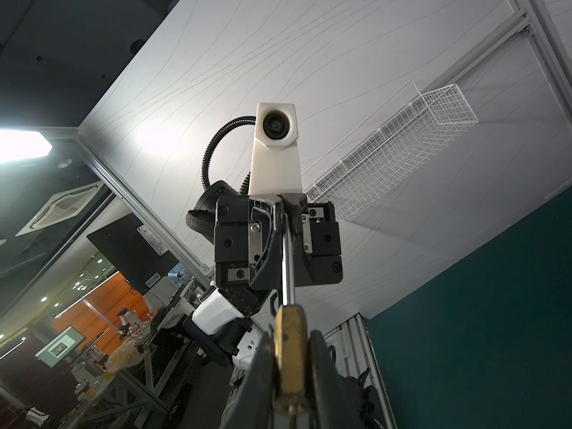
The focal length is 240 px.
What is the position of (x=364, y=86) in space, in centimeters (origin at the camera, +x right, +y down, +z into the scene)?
(19.4, -29.8, 58.3)

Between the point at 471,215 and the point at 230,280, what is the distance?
2.344 ft

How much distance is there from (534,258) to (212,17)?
2.949ft

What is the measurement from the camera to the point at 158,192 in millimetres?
710

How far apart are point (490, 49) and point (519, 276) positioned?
18.80 inches

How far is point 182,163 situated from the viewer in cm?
67.9

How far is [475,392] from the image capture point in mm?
424

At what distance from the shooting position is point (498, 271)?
55.2 cm

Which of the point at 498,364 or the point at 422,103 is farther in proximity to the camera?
the point at 422,103

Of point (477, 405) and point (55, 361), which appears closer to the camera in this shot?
point (477, 405)

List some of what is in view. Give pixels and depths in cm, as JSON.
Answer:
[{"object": "brass padlock", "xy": [290, 326], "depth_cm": 8.0}]

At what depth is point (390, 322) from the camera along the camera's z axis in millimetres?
660

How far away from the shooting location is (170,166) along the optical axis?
0.68 m

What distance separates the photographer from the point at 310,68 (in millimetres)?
584

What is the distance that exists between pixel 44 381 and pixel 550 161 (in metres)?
3.96

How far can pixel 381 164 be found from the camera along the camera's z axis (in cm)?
61.6

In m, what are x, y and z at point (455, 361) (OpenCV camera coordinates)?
(0.338, 0.276, 0.481)

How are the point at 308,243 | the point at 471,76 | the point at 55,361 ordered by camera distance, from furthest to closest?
the point at 55,361
the point at 471,76
the point at 308,243
